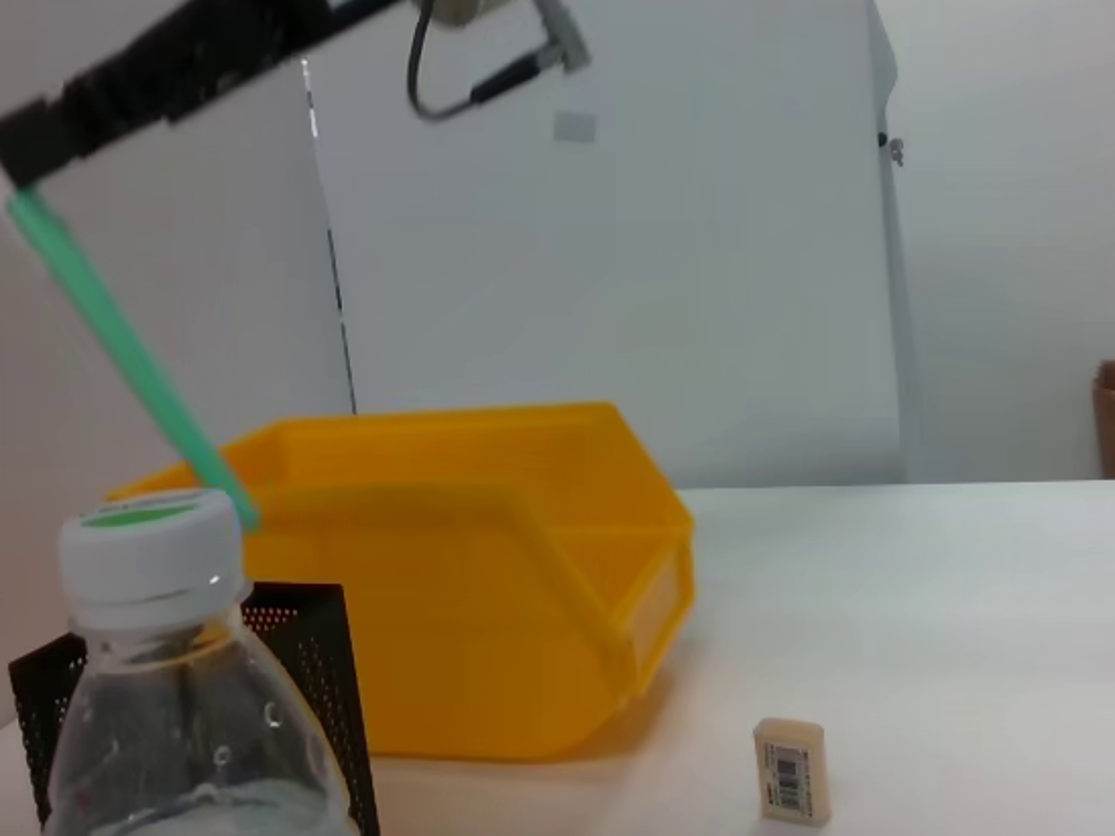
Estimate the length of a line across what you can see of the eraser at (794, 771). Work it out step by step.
Real size ≈ 2.4 cm
Edge pixels: (757, 773), (826, 770)
Size in pixels = sqrt((826 - 757)^2 + (773 - 770)^2) = 69 px
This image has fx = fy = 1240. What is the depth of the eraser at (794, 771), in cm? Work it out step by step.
Distance from the camera = focal length * real size / size in pixels = 1240 * 2.4 / 69 = 43.1 cm
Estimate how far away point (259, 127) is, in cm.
84.3
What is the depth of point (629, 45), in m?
0.842
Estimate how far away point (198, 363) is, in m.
0.760
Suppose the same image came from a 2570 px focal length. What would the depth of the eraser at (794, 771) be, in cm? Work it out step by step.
Distance from the camera = focal length * real size / size in pixels = 2570 * 2.4 / 69 = 89.4 cm
